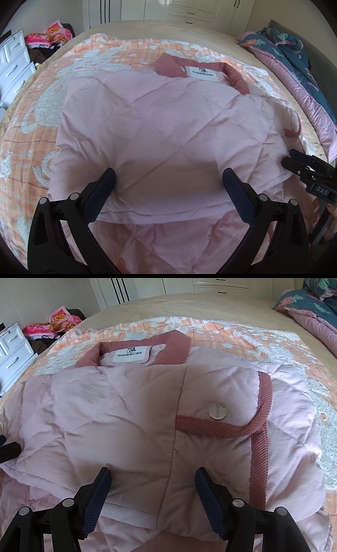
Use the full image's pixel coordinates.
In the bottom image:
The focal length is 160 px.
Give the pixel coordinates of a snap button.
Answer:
[217,411]

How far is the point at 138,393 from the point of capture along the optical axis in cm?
13.3

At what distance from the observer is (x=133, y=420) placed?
4.73 inches

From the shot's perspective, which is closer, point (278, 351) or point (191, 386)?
point (191, 386)

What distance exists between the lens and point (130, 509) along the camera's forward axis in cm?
9.9

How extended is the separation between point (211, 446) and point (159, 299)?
3.999 feet

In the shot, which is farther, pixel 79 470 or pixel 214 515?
pixel 79 470

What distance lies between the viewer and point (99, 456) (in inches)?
4.29

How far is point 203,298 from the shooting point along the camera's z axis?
2.836ft

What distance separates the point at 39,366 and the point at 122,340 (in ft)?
1.156

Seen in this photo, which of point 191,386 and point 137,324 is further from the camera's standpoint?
point 137,324

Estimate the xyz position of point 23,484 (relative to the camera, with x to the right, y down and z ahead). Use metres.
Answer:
(-0.191, 0.088, 0.134)

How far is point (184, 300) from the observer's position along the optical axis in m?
0.831

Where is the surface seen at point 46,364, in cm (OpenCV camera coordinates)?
(-43.0, -19.9, 44.3)

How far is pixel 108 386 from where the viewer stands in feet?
0.462

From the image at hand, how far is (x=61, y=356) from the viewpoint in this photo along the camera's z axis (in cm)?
45.9

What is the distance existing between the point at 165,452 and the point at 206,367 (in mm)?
81

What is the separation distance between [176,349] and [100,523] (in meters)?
0.256
